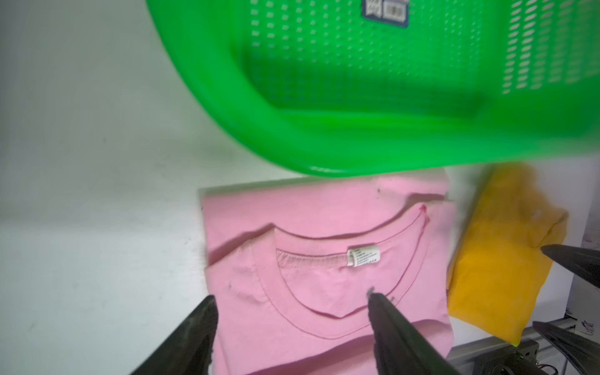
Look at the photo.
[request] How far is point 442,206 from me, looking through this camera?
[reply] About 24.4 cm from the camera.
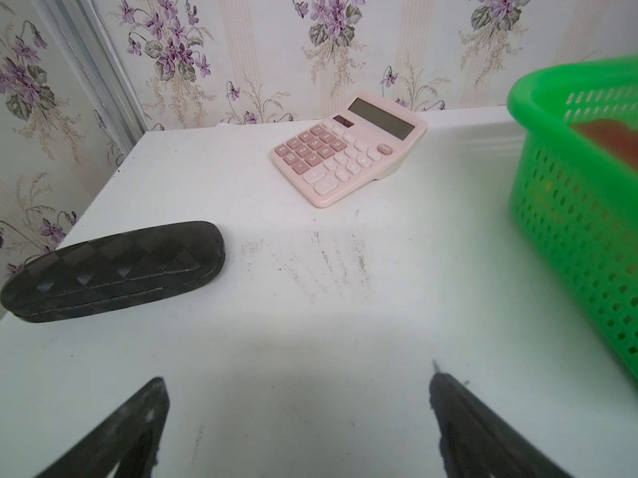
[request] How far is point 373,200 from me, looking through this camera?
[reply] About 27.6 cm from the camera.
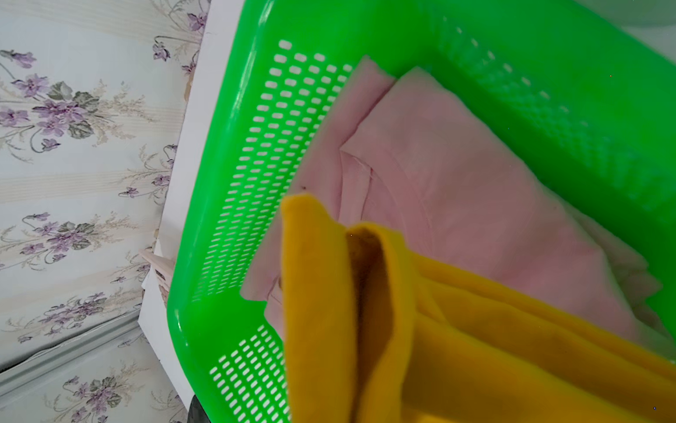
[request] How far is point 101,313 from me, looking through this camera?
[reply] About 63.6 cm from the camera.
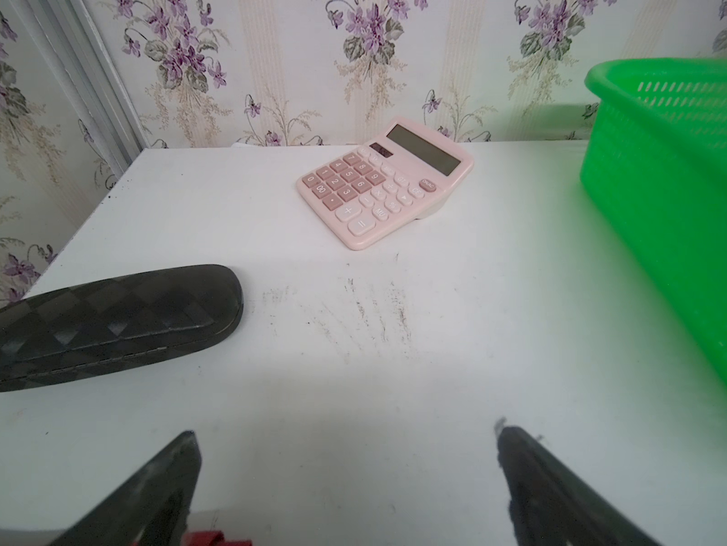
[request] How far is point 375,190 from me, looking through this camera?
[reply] About 29.1 cm from the camera.
